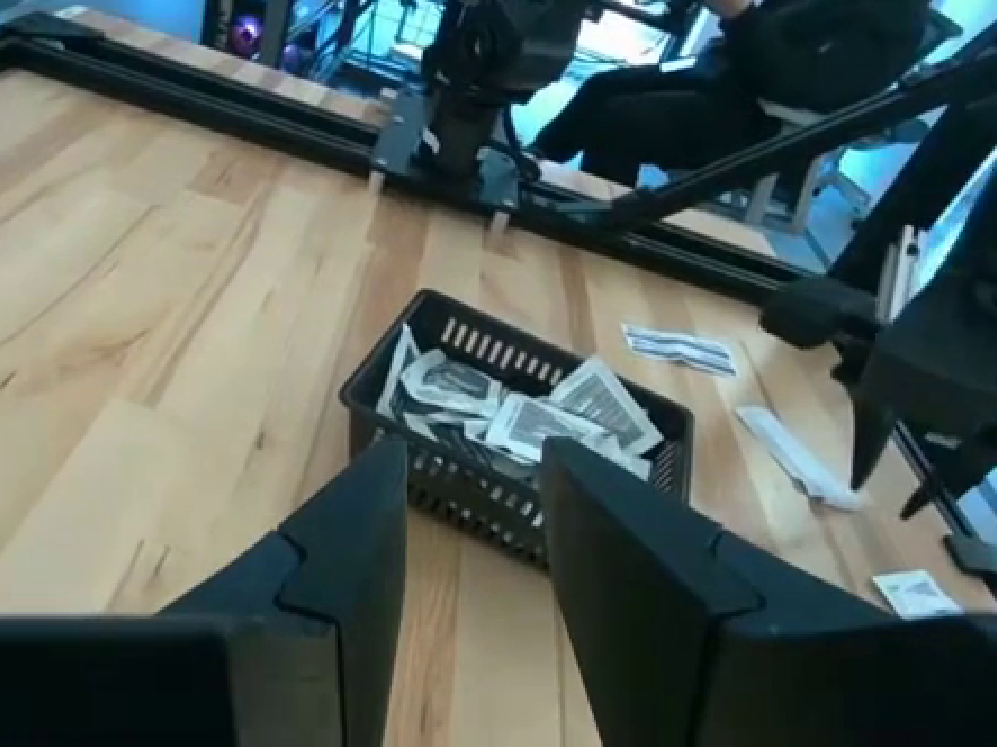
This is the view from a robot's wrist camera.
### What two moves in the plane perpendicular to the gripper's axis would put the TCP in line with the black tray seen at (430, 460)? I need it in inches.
0.1 in left; 3.9 in down

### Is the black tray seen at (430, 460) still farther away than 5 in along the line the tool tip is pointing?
yep

